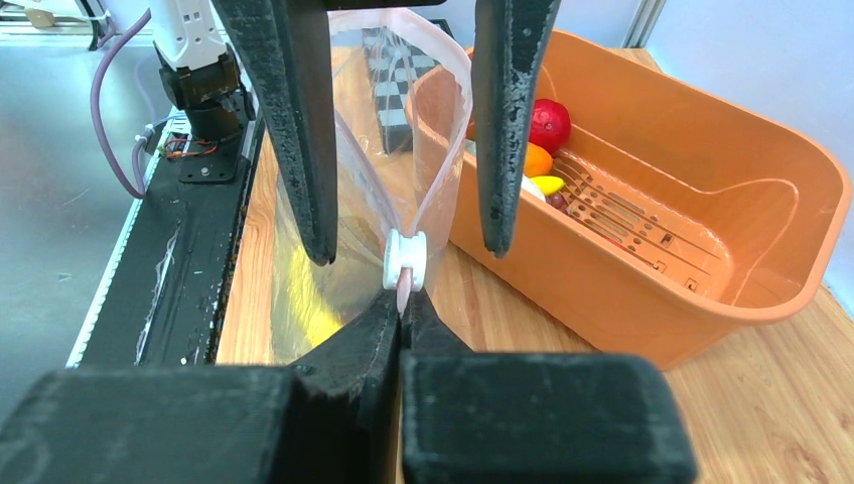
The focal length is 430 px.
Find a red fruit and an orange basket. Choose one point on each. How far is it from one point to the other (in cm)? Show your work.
Red fruit: at (550, 120), depth: about 54.3 cm
Orange basket: at (683, 257), depth: about 50.8 cm
Offset in the image plane: about 22.6 cm
Depth offset = 54.3 - 50.8 = 3.5 cm
Distance = sqrt(offset in the image plane^2 + depth offset^2) = sqrt(22.6^2 + 3.5^2) = 22.9 cm
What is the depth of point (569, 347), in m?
0.453
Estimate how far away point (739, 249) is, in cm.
49.0
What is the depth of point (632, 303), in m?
0.347
